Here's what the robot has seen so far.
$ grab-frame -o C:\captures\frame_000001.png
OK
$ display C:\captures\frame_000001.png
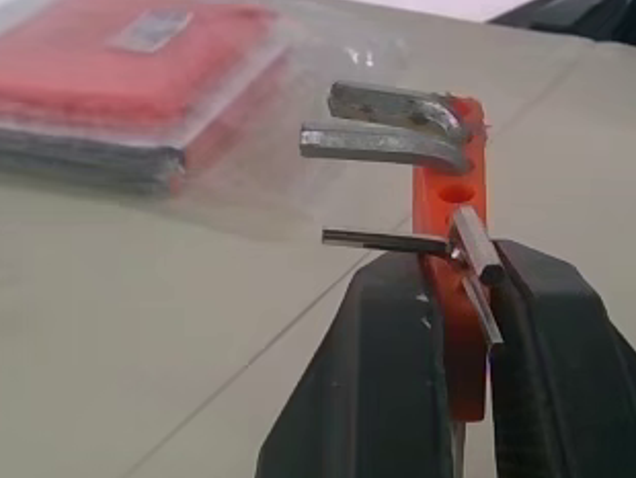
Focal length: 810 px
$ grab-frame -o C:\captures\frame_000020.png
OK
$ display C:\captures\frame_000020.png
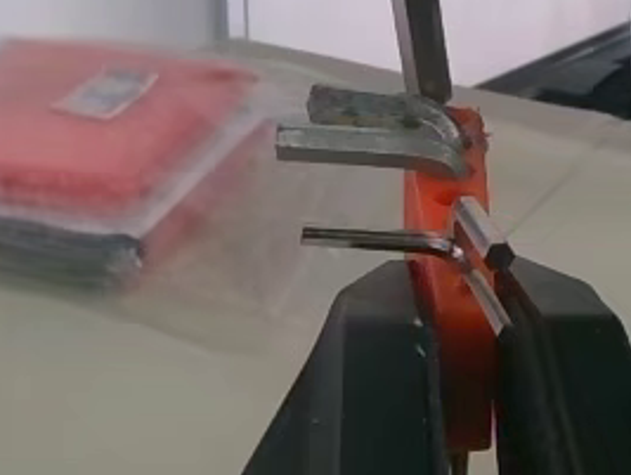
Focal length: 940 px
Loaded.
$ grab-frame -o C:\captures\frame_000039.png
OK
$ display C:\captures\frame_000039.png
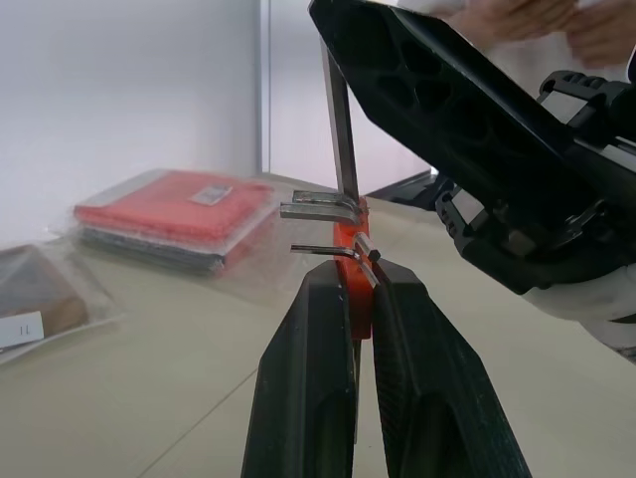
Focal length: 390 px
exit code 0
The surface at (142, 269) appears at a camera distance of 46 centimeters.
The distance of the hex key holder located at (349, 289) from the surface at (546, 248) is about 6 centimeters.
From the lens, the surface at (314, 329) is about 7 centimeters away.
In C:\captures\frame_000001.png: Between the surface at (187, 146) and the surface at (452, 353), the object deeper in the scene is the surface at (187, 146).
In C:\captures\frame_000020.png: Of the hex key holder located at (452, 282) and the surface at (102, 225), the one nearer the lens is the hex key holder located at (452, 282).
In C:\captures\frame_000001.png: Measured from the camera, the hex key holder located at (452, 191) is 10 centimeters away.
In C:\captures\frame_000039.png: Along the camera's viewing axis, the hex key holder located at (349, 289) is 8 centimeters out.
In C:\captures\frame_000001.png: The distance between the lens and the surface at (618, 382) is 7 centimeters.
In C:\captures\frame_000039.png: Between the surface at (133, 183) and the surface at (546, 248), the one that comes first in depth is the surface at (546, 248).
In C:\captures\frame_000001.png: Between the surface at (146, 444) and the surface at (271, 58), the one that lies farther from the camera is the surface at (271, 58).
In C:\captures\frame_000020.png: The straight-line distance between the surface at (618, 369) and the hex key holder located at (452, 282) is 2 centimeters.
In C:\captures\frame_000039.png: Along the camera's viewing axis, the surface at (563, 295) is 12 centimeters out.
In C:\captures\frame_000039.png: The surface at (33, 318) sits 34 centimeters from the camera.
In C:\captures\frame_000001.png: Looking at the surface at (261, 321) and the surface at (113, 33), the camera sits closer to the surface at (261, 321).
